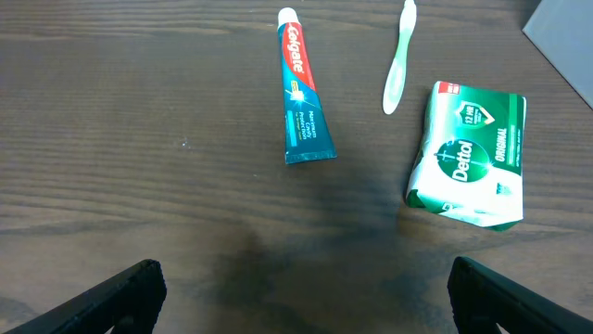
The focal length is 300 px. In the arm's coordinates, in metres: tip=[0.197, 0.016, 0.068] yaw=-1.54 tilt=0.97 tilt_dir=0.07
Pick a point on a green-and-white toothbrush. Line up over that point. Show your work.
Green-and-white toothbrush: pixel (396, 77)
Spot straight below the gripper: (306, 300)
Error right in the picture ≈ 0.071 m
Error up in the picture ≈ 0.155 m
Picture right, in the arm's axes = (cos(yaw), sin(yaw)) = (cos(-1.54), sin(-1.54)) = (0.031, -1.000)
Picture up, in the arm's axes = (-sin(yaw), cos(yaw)) = (1.000, 0.031)
Move = error right · picture right + error up · picture up = 0.071 · (0.031, -1.000) + 0.155 · (1.000, 0.031) = (0.157, -0.066) m
Goal = tip + move = (0.197, 0.016) + (0.157, -0.066) = (0.354, -0.050) m
Distance to move = √(0.157² + (-0.066)²) = 0.170 m
Lined up before moving (within 0.02 m)? 0.170 ≥ 0.02, so no
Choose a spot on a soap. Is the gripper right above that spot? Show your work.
Soap: pixel (466, 179)
Spot straight below the gripper: (306, 300)
Error right in the picture ≈ 0.088 m
Error up in the picture ≈ 0.056 m
Picture right, in the arm's axes = (cos(yaw), sin(yaw)) = (cos(-1.54), sin(-1.54)) = (0.031, -1.000)
Picture up, in the arm's axes = (-sin(yaw), cos(yaw)) = (1.000, 0.031)
Move = error right · picture right + error up · picture up = 0.088 · (0.031, -1.000) + 0.056 · (1.000, 0.031) = (0.059, -0.086) m
Goal = tip + move = (0.197, 0.016) + (0.059, -0.086) = (0.256, -0.070) m
Distance to move = √(0.059² + (-0.086)²) = 0.104 m
Lined up (within 0.02 m)? 0.104 ≥ 0.02, so no
